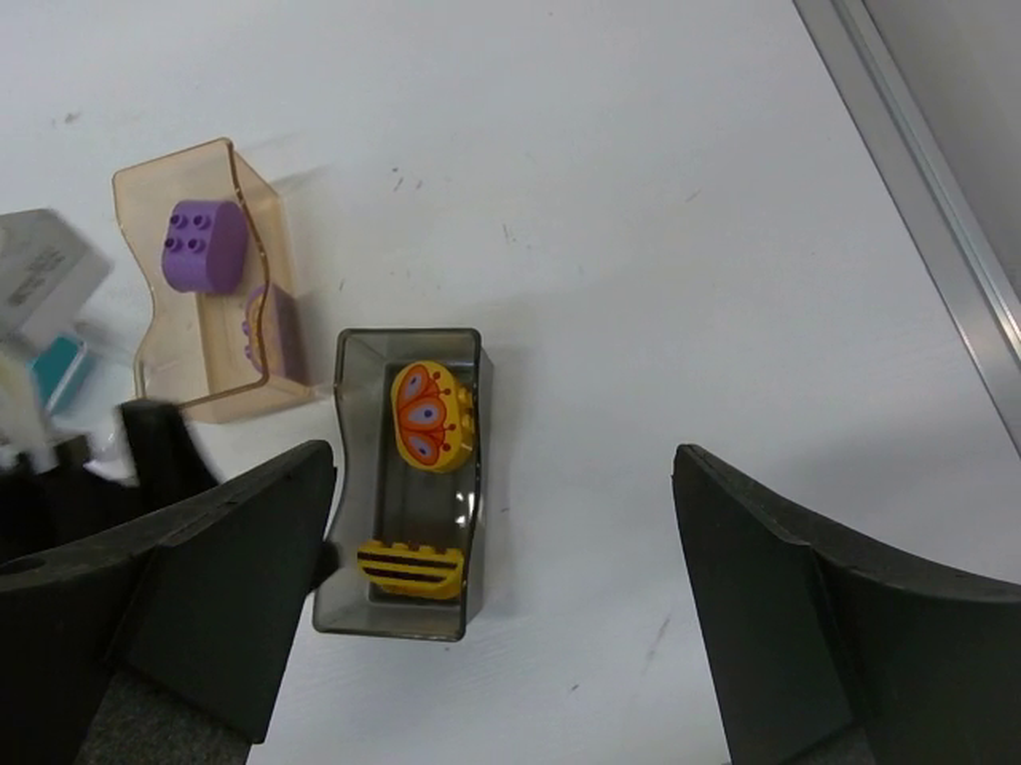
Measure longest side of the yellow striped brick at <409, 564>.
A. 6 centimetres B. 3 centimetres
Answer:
A
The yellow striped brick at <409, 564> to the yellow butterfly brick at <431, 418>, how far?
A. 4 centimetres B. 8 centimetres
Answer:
B
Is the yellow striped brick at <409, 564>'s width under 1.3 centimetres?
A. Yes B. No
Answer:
B
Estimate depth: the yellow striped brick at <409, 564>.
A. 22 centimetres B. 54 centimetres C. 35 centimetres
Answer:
C
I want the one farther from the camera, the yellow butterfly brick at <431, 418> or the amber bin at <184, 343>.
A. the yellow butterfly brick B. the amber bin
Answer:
B
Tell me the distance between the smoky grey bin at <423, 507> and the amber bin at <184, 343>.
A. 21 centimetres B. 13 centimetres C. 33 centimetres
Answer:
A
